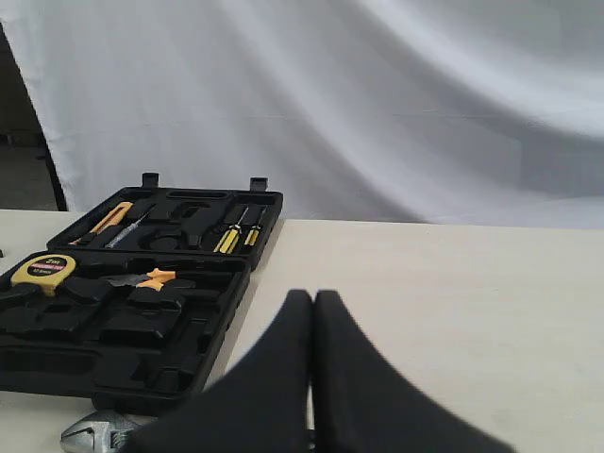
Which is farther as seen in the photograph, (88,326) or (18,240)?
(18,240)

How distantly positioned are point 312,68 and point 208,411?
39.76 inches

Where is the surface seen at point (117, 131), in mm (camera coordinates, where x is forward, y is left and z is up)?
(1175, 461, 189)

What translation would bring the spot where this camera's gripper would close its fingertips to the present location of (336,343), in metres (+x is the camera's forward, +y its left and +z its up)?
(-0.032, -0.005, 0.008)

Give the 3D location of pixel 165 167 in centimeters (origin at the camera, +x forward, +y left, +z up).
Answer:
(119.0, 34.6, 10.1)

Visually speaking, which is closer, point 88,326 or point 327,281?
point 88,326

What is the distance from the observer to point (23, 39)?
3.655 feet

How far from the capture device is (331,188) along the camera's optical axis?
1.119m

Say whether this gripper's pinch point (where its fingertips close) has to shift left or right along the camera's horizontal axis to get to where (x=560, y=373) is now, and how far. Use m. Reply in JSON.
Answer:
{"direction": "right", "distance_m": 0.227}

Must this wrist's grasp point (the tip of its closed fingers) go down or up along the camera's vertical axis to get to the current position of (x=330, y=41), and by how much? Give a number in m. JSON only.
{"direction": "up", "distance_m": 0.383}

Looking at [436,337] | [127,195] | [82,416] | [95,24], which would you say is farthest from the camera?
[95,24]

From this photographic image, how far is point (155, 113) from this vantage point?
113.0 centimetres

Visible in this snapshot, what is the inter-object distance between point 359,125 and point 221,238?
1.767ft

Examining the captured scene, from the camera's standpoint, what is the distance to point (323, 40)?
0.988 metres

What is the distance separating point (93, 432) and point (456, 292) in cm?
38.3

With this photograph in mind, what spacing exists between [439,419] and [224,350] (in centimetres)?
41.5

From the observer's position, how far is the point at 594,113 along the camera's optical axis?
0.954 m

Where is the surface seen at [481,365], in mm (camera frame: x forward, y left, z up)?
(424, -163, -143)

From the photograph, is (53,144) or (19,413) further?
(53,144)

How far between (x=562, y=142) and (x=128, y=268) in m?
0.904

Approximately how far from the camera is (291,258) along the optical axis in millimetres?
613

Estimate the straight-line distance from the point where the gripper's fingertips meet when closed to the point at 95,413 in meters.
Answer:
0.331

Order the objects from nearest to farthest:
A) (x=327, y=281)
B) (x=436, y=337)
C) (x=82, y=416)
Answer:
1. (x=82, y=416)
2. (x=436, y=337)
3. (x=327, y=281)

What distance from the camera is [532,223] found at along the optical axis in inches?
42.33

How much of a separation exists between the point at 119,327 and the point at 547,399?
14.99 inches

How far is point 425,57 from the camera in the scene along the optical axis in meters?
0.963

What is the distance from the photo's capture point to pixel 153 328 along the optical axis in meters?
0.437
